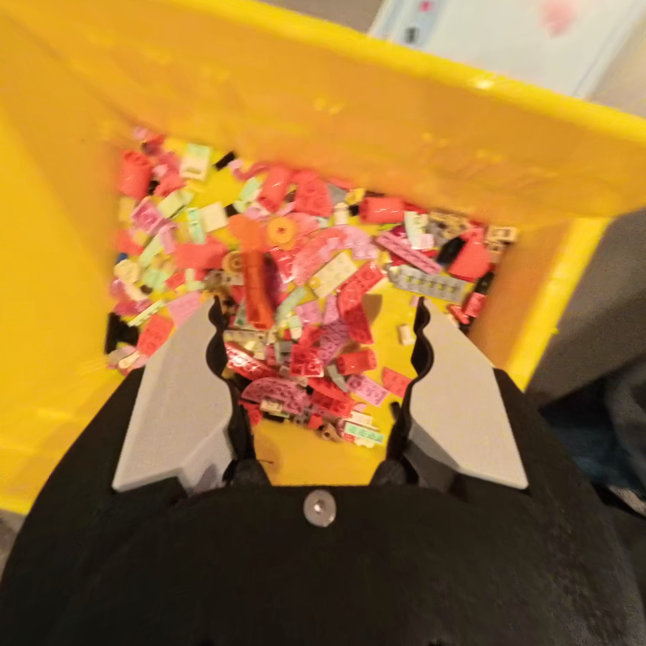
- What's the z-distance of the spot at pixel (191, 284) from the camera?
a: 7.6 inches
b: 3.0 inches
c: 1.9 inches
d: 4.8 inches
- a: 7.6 inches
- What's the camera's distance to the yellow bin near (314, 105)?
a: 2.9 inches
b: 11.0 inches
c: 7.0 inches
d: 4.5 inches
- d: 4.5 inches
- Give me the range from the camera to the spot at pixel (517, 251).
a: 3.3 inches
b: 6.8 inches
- b: 6.8 inches
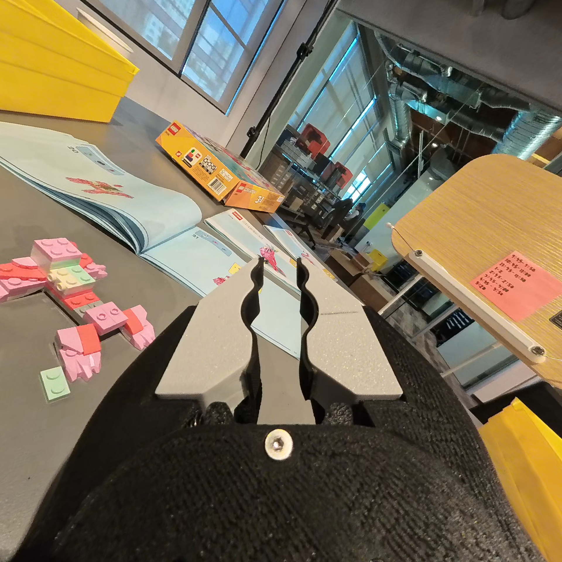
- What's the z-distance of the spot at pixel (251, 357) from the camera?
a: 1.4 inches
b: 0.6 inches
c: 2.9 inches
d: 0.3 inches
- c: 2.9 inches
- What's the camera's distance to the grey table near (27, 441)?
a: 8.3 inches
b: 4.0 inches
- b: 4.0 inches
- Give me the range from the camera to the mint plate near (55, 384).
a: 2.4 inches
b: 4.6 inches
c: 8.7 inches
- b: 4.6 inches
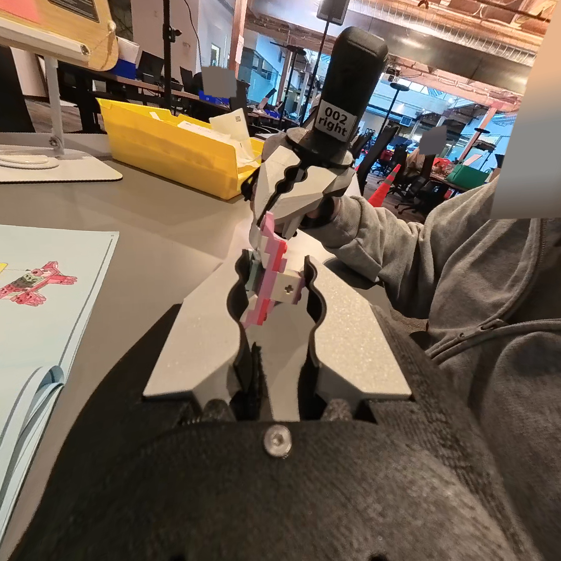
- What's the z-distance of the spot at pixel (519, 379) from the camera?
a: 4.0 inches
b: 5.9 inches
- b: 5.9 inches
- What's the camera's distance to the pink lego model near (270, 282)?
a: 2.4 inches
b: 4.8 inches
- b: 4.8 inches
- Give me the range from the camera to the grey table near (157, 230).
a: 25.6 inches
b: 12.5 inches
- b: 12.5 inches
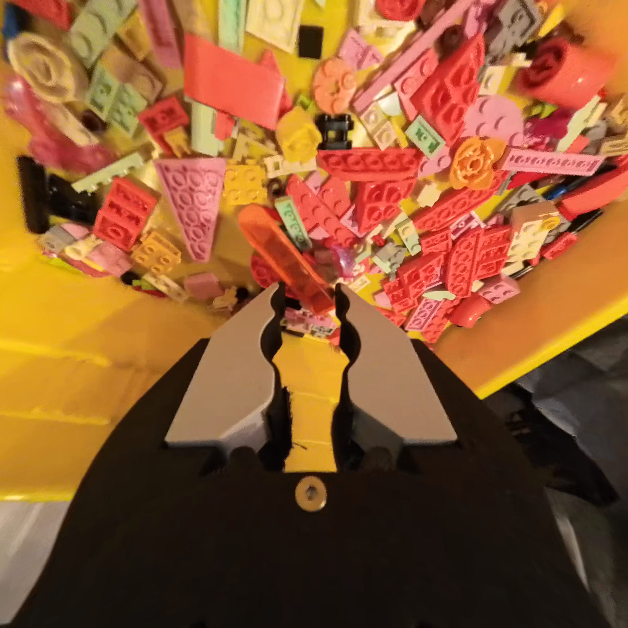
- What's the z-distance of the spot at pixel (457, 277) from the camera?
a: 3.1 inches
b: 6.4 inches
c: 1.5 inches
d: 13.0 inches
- b: 6.4 inches
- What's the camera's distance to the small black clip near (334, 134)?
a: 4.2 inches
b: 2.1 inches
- a: 4.2 inches
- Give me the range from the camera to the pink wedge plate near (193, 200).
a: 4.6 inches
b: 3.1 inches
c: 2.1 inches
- a: 4.6 inches
